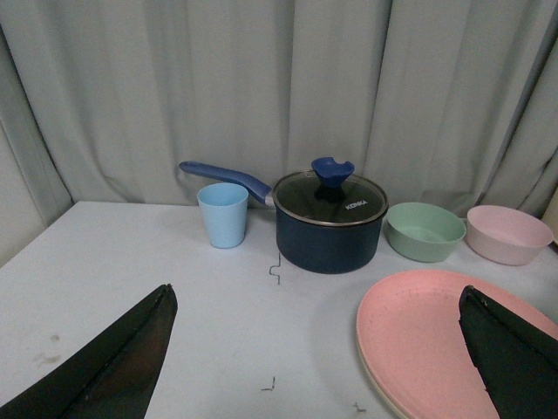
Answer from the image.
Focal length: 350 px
How much do I need to move up or down, in my own frame, to center the gripper on the pink plate @ column 411, row 342 (mm)? Tell me briefly.
Around 249 millimetres down, I think.
Along the gripper's axis, how far is the pink plate @ column 411, row 342 ahead of the jaws (mm)? Tell me briefly.
Roughly 187 millimetres.
Would a move to the left bring the gripper in line with the pink plate @ column 411, row 342? True or false?
False
